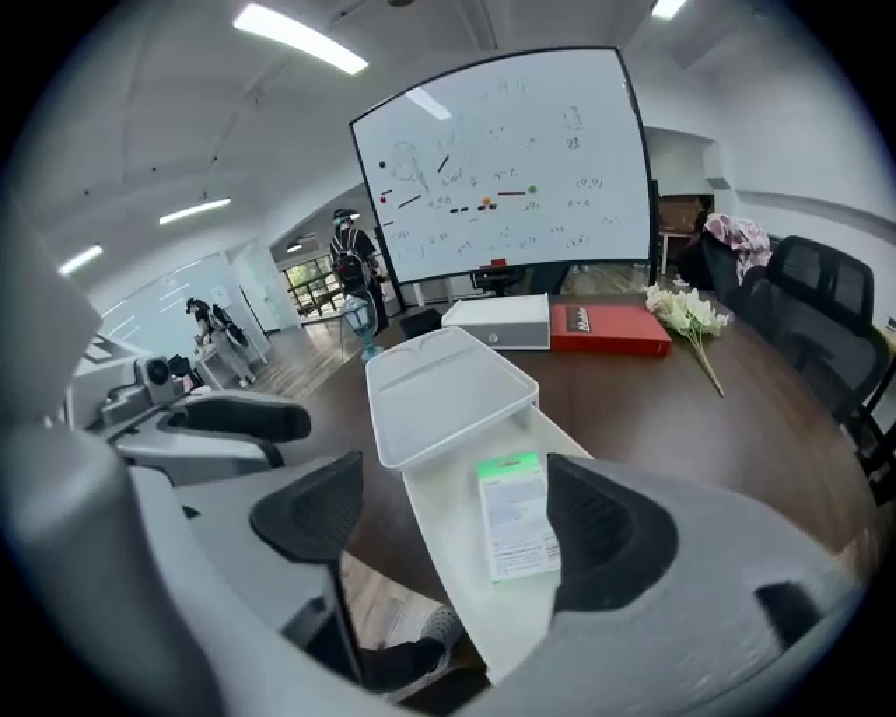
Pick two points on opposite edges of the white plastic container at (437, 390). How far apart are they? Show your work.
Real size ≈ 20.3 cm
Opposite edges: (373, 421), (502, 357)
Apparent size = sqrt((502 - 373)^2 + (421 - 357)^2) = 144 px
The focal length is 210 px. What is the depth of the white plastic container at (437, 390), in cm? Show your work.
Distance = focal length * real size / apparent size = 210 * 20.3 / 144 = 29.6 cm
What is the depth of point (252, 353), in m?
3.272
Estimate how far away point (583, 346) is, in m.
0.395
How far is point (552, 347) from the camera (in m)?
0.427
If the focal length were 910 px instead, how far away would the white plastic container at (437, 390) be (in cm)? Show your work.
Distance = focal length * real size / apparent size = 910 * 20.3 / 144 = 128.3 cm
